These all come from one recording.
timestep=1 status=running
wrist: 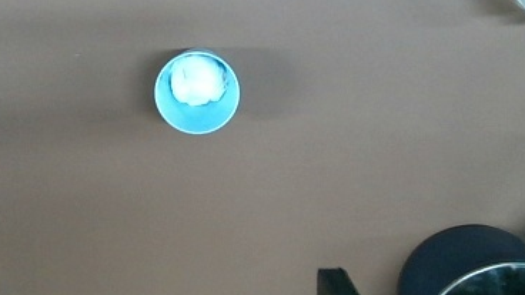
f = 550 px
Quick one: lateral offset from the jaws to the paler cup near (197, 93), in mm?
19 millimeters right
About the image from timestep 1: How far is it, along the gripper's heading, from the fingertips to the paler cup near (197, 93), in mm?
395 millimeters
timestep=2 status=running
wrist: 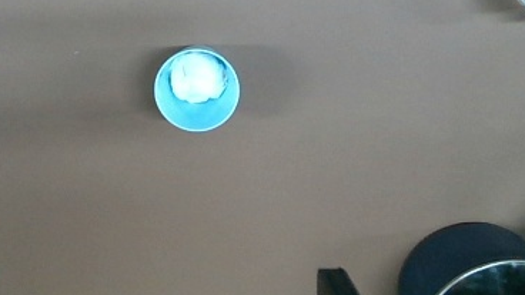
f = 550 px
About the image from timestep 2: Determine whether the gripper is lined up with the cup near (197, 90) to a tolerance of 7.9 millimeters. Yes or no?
no
